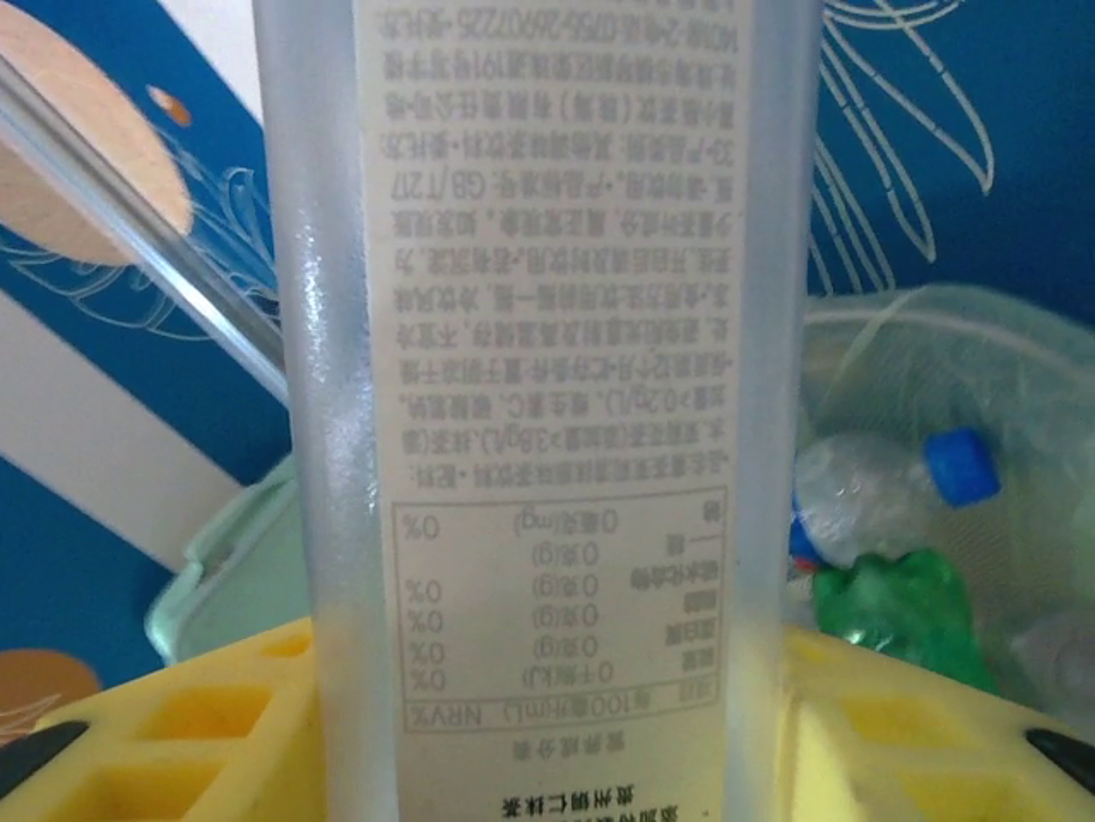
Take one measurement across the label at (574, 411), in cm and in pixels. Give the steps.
Real span: about 3.3 cm
Edge pixels: (377, 411), (733, 411)
Span in the image = 733 - 377 = 356 px
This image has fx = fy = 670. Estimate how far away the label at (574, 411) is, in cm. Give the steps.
Distance from the camera = focal length * real span / span in the image = 670 * 3.3 / 356 = 6.2 cm
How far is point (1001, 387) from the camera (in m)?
0.254
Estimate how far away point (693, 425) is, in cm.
6.2
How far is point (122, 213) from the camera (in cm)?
63.2
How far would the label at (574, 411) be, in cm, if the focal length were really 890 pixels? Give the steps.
Distance from the camera = focal length * real span / span in the image = 890 * 3.3 / 356 = 8.2 cm
